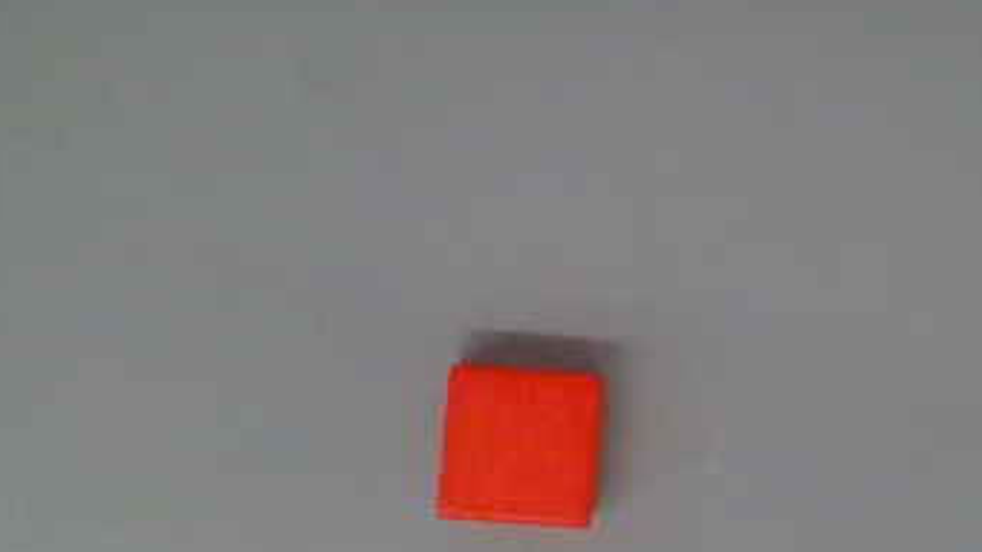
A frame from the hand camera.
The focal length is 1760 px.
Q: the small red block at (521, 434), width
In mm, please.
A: Probably around 44 mm.
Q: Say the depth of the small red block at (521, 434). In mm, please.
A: I'd say 506 mm.
